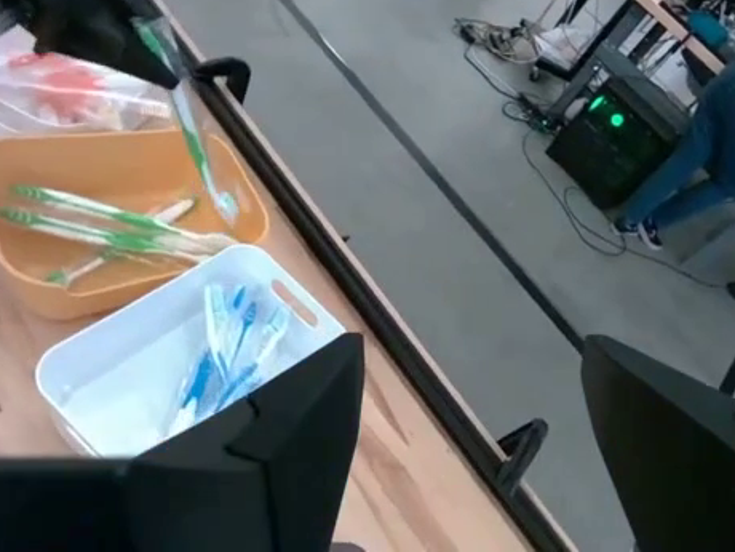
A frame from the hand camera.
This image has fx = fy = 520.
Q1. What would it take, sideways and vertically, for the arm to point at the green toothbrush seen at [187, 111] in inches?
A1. To aim the arm at the green toothbrush seen at [187, 111], jog it 7.2 inches to the left and 1.1 inches up.

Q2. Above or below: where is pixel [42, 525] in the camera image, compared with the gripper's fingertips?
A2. Pixel [42, 525] appears below the gripper's fingertips in the camera image.

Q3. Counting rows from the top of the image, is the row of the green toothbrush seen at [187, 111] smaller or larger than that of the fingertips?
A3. The row number is smaller for the green toothbrush seen at [187, 111].

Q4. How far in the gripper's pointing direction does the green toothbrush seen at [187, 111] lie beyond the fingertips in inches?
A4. For the fingertips to be even with the green toothbrush seen at [187, 111], the arm must advance 11.5 inches.

